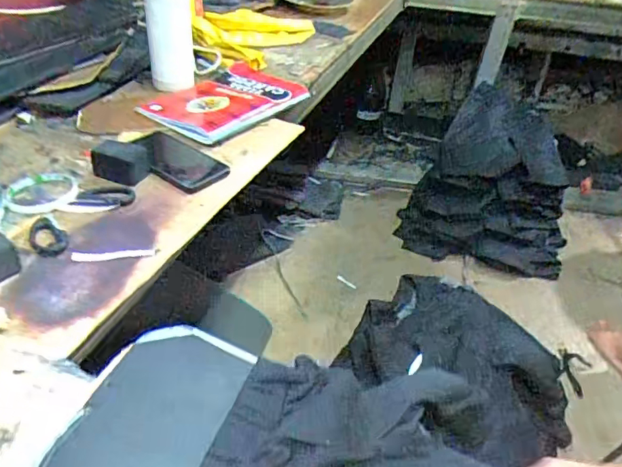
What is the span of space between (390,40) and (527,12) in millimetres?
453

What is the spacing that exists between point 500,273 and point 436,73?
0.947 m

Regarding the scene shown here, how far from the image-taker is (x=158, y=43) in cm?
97.1

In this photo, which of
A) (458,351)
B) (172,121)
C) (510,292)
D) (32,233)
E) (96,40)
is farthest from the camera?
(510,292)

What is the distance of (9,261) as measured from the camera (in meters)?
0.532

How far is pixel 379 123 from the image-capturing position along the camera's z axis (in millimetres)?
2334

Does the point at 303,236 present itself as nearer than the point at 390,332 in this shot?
No

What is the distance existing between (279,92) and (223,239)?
85.4cm

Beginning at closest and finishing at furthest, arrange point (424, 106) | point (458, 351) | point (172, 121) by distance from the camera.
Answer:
point (172, 121)
point (458, 351)
point (424, 106)

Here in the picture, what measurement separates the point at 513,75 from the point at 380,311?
1565mm

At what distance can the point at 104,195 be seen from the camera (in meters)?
0.650

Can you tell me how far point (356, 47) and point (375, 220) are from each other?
0.797 metres

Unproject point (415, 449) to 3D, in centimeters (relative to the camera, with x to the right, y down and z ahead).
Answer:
(8.3, 17.2, 40.7)

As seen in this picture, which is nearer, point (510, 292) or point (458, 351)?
point (458, 351)

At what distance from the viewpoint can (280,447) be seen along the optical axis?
385 mm

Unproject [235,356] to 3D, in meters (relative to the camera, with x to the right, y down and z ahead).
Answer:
(-0.068, 0.112, 0.464)

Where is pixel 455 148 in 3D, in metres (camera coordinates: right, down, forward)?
(0.492, -0.289, 1.735)

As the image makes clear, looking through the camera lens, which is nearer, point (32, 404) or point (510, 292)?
point (32, 404)

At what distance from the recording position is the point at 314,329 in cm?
154.0

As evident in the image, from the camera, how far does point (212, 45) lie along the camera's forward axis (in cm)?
102.8

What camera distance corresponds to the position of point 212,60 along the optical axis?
1023mm

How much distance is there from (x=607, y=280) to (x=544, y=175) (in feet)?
1.400

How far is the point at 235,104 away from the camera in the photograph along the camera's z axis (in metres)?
0.831
